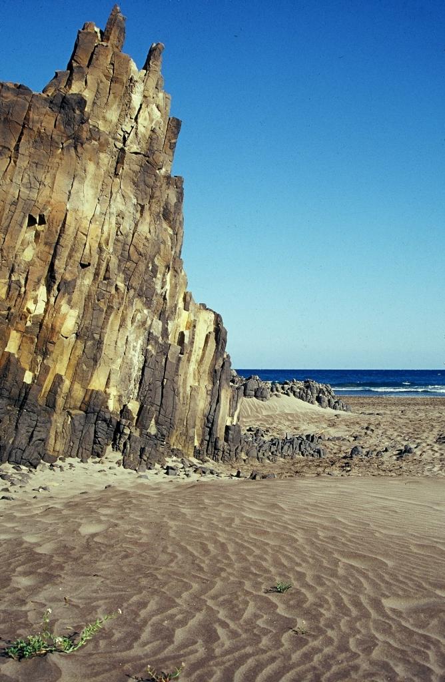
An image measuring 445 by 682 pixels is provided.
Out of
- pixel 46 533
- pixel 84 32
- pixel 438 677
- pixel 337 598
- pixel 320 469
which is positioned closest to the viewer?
pixel 438 677

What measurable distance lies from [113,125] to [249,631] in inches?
563

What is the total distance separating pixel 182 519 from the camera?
10180 mm

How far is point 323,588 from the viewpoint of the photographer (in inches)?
268

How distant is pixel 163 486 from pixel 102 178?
861 cm

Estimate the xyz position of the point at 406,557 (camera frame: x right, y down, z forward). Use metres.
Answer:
(2.73, 3.23, 8.15)

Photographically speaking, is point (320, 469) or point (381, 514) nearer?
point (381, 514)

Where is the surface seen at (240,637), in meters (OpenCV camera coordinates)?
(0.18, 2.95, 5.44)

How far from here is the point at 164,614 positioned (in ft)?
19.4

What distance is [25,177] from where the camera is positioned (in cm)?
1409

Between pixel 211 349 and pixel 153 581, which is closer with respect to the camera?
pixel 153 581

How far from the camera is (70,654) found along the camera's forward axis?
16.3 feet

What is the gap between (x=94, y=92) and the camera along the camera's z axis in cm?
1551

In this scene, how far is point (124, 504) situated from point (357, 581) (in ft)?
18.7

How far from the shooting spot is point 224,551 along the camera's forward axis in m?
8.27

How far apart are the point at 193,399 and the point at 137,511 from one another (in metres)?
7.65

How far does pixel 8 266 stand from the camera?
1385 cm

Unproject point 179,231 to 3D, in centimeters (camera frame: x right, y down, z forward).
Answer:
(-142, -361, 1802)

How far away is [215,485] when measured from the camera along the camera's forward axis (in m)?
14.5

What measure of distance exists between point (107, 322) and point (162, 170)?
5489 mm

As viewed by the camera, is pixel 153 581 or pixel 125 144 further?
pixel 125 144

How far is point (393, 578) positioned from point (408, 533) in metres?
2.49

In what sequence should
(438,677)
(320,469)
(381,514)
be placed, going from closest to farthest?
(438,677)
(381,514)
(320,469)
